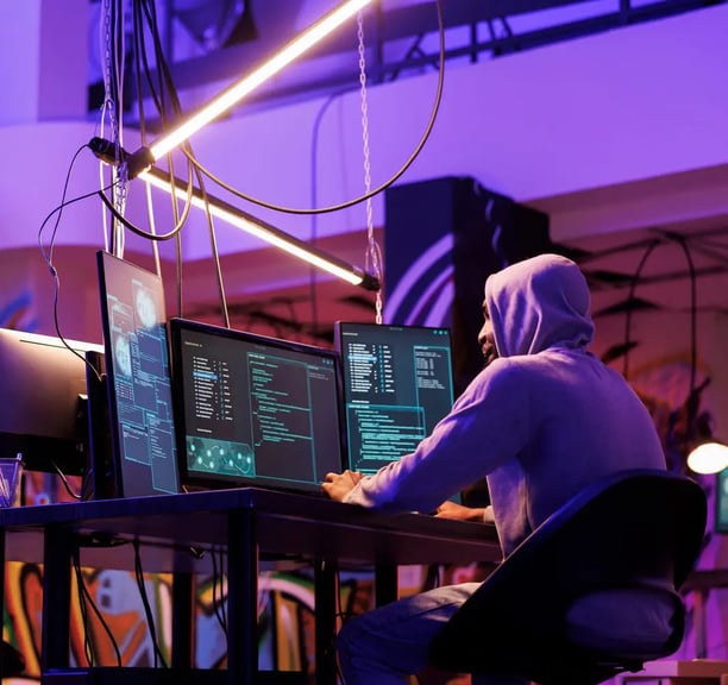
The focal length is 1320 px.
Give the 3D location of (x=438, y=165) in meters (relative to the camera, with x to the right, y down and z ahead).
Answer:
(0.35, -0.82, 6.16)

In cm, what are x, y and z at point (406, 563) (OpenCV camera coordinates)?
(12, 61, 366)

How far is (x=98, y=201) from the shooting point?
21.8 ft

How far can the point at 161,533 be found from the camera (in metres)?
2.80

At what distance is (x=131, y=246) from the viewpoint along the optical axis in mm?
6676

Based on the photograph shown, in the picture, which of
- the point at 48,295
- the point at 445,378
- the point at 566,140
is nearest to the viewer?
the point at 445,378

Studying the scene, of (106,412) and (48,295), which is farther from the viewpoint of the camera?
(48,295)

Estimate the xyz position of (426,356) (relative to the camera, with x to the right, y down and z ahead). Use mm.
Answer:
(189, 41, 4000)

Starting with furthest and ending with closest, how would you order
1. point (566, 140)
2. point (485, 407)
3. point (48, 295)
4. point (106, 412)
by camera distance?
1. point (48, 295)
2. point (566, 140)
3. point (106, 412)
4. point (485, 407)

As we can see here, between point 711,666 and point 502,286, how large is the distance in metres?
2.77

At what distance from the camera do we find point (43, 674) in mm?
2650

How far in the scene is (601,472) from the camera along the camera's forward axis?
257 centimetres

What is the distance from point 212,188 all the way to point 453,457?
14.0ft

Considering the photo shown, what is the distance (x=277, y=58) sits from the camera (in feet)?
10.2

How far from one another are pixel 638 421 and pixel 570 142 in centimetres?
339

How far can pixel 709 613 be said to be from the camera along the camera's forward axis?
24.4ft

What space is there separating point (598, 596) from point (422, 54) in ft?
16.4

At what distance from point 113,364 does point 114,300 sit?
0.16 metres

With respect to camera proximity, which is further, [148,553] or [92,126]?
[92,126]

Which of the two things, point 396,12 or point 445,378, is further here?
point 396,12

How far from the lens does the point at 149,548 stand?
10.6ft

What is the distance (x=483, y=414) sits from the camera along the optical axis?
2.51m

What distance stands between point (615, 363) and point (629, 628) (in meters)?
5.59
